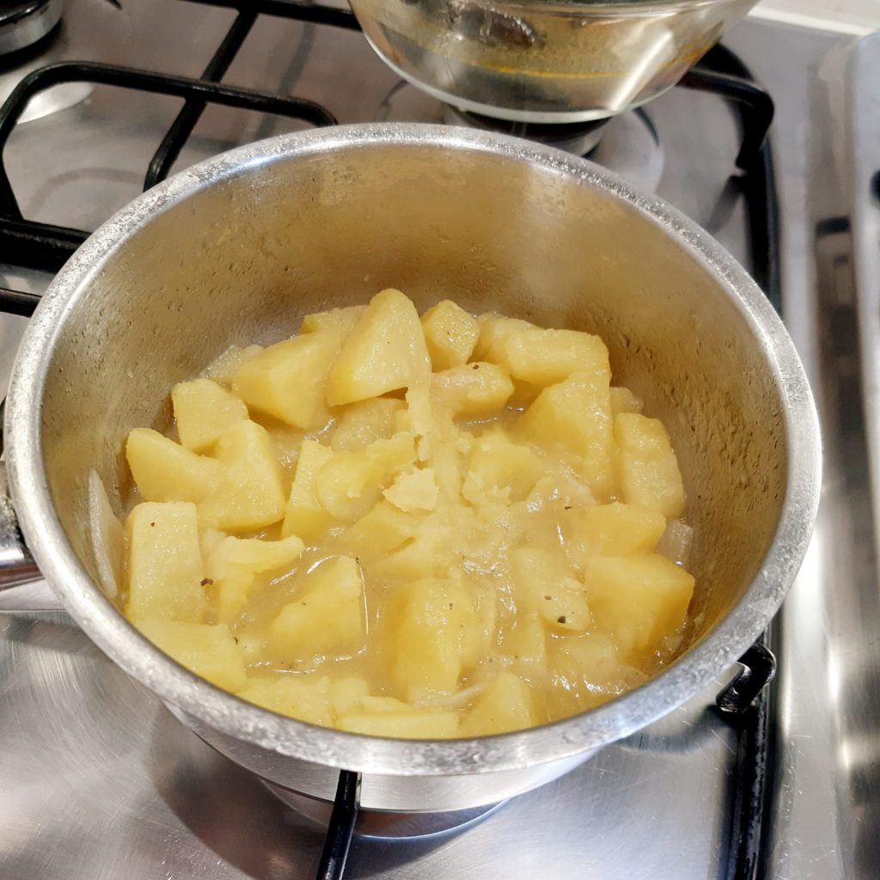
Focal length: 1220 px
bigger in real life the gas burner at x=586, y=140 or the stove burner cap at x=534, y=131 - the gas burner
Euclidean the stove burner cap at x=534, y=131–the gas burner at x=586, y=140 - 2 cm
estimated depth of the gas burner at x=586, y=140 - 40 cm
